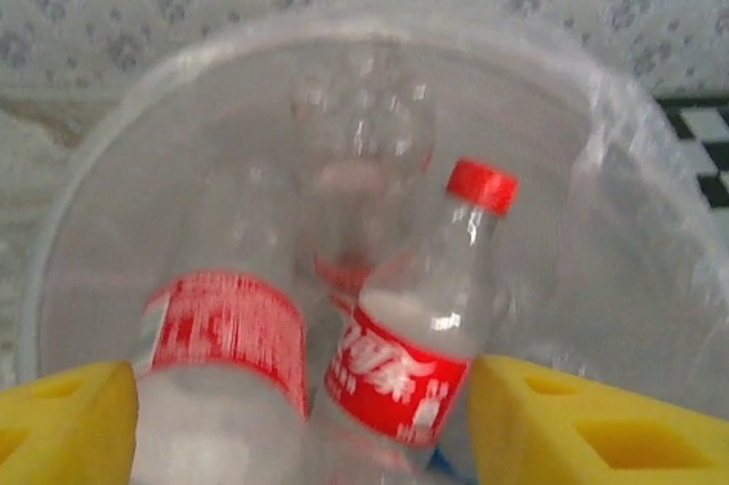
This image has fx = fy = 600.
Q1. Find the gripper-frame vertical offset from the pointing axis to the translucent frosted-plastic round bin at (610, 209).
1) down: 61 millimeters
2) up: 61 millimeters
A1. 1)

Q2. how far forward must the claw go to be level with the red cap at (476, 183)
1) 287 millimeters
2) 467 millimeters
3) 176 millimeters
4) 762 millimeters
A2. 3)

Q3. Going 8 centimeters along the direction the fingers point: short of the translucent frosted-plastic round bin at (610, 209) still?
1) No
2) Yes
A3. 2)

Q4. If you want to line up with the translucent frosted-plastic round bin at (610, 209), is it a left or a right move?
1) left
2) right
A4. 2)

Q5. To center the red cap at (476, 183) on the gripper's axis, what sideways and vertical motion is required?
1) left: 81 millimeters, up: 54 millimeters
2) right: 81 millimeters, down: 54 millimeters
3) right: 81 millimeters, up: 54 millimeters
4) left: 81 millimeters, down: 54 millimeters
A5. 2)

